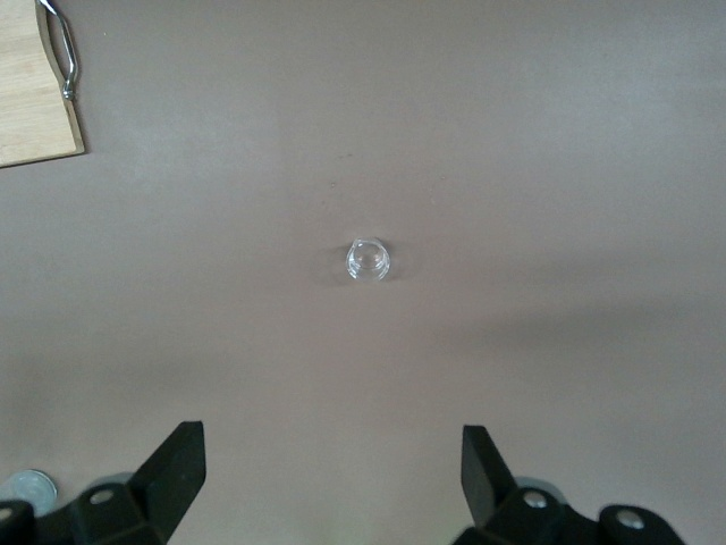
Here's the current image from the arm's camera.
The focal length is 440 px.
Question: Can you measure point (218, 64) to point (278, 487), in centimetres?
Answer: Best guess: 56.1 cm.

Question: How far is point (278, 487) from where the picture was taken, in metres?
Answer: The depth is 0.621 m.

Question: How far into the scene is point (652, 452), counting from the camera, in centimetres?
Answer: Around 59.7 cm.

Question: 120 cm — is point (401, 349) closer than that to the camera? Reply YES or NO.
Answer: YES

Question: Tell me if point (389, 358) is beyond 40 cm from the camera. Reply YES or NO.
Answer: YES

